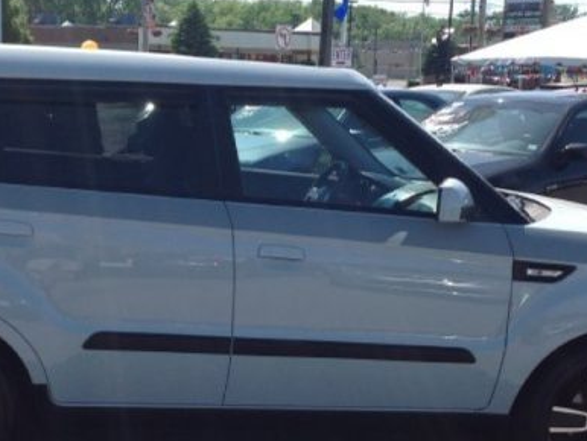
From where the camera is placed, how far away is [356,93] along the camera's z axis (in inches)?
179

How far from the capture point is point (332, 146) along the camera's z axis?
4537mm

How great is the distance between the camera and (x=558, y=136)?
9451mm

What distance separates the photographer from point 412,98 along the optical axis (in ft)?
46.8

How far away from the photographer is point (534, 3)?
55550 mm

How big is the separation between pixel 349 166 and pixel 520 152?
5080 mm

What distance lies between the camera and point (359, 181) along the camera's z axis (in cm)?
456

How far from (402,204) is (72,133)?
4.55 feet

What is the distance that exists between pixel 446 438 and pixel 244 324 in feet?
5.39

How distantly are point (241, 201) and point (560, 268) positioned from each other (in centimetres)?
138

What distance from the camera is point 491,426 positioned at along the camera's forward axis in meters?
5.36

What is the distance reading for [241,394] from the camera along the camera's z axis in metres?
4.40

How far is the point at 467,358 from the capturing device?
453 centimetres

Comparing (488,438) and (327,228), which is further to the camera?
(488,438)

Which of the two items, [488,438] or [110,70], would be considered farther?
[488,438]

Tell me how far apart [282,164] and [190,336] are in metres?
0.82

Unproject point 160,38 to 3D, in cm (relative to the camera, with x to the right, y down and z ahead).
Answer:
(-873, -1189, 7043)

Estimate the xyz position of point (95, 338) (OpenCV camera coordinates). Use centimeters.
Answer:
(-79, 47, 421)

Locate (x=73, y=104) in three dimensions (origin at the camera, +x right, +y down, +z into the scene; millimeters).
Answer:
(-883, -468, 4287)
